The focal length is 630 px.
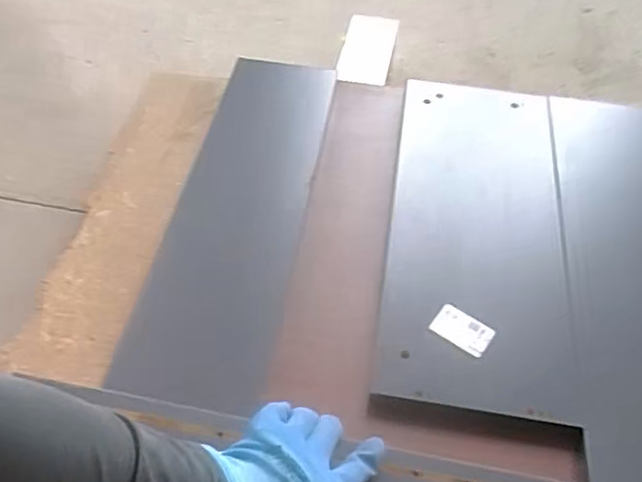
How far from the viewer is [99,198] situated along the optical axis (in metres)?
0.851

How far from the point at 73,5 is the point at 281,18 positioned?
445 millimetres

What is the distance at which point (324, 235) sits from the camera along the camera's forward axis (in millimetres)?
789

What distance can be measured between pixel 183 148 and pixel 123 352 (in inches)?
13.09

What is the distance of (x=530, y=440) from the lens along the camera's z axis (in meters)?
0.632

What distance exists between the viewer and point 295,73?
95.2cm

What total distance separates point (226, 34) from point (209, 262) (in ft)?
2.068

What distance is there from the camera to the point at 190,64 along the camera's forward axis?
1.168m

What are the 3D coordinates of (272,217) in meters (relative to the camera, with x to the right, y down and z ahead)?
(-0.062, -0.030, 0.813)

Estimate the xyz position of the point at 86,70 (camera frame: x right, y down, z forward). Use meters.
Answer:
(-0.435, -0.317, 1.177)

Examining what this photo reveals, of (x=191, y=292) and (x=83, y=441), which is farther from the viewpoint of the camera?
(x=191, y=292)

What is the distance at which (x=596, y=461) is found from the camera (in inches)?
26.97

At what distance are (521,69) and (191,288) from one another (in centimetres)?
85.3

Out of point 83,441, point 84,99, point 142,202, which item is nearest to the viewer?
point 83,441

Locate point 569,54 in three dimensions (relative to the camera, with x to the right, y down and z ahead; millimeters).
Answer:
(522, -391, 1328)

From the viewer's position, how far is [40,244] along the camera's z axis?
92.6 centimetres

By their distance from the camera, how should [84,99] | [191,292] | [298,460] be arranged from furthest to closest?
[84,99], [191,292], [298,460]

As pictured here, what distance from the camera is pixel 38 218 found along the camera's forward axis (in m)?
0.939

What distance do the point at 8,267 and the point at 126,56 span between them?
0.485m

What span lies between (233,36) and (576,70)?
2.276 feet

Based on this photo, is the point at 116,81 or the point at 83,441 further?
the point at 116,81

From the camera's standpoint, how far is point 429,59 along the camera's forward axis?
1.276 meters

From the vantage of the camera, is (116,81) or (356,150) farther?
(116,81)
